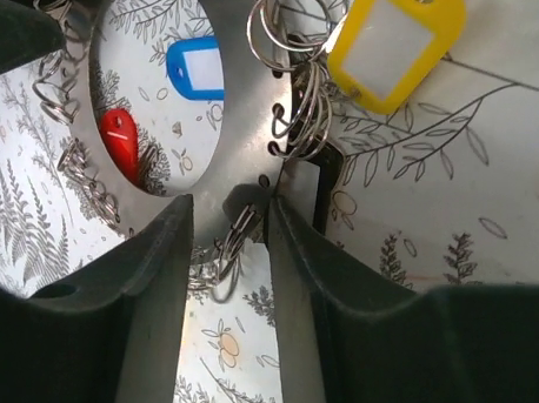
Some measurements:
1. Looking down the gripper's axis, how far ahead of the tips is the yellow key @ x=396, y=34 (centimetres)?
About 0.6 centimetres.
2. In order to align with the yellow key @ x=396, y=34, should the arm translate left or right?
Right.
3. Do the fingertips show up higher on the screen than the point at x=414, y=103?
No.
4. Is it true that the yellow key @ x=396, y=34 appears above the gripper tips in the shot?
Yes.
